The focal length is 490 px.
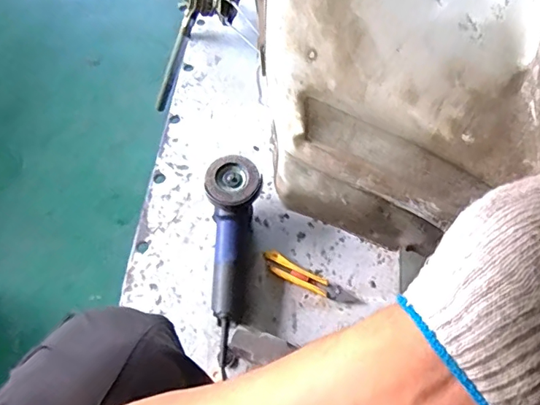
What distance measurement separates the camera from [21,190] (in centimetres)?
162.5

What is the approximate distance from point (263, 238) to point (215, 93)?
37.3cm

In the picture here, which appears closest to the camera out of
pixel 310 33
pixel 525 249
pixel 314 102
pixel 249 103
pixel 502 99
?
pixel 525 249

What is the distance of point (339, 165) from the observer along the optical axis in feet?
1.212

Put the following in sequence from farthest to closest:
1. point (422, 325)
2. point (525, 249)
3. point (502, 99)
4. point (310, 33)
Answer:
1. point (310, 33)
2. point (502, 99)
3. point (422, 325)
4. point (525, 249)

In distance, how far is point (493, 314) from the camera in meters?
0.191

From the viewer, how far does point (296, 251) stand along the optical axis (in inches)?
36.32

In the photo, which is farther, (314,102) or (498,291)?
(314,102)

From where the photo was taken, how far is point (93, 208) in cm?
160.9

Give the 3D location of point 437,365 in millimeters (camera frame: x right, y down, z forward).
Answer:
(71, 69, 209)

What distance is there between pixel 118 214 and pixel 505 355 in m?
1.536

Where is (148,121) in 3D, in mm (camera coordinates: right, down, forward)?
(-425, -285, 1753)

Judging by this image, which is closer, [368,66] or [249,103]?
[368,66]

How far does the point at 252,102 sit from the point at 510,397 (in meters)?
0.939

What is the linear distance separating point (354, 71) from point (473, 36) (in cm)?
6.9

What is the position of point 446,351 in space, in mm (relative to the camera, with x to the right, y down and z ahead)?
(74, 62, 205)

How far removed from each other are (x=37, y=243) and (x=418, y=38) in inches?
60.73

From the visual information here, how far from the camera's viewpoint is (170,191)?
3.271ft

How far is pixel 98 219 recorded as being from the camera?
160.3 centimetres

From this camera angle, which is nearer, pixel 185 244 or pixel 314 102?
pixel 314 102

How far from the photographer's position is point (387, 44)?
26.9cm

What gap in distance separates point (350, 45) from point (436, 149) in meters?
0.082

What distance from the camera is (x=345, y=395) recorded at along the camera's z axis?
21.9 centimetres
